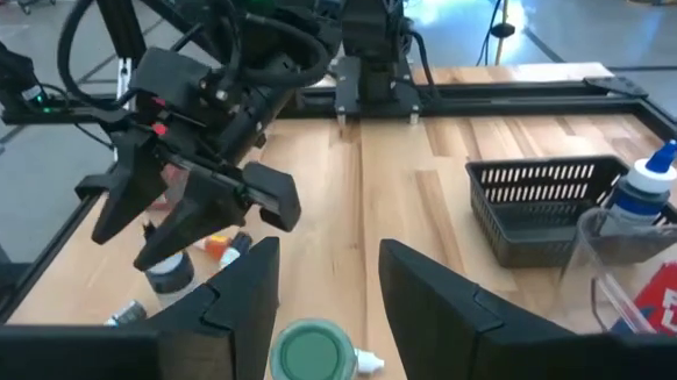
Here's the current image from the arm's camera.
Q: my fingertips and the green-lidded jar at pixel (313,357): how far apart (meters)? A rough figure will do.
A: 0.11m.
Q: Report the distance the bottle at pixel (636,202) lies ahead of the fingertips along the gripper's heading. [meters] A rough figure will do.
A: 0.19m.
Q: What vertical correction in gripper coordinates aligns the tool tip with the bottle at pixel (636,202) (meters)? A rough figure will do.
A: Down by 0.07m.
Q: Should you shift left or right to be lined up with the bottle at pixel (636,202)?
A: Right.
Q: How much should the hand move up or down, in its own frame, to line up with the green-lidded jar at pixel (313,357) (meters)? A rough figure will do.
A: Down by 0.09m.
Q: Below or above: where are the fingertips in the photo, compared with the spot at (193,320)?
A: Above.
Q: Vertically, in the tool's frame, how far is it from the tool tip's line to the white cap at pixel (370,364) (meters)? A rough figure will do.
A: Down by 0.17m.
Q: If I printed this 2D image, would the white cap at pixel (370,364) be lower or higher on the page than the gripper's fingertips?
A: Lower.
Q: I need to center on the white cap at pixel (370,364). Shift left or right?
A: Right.
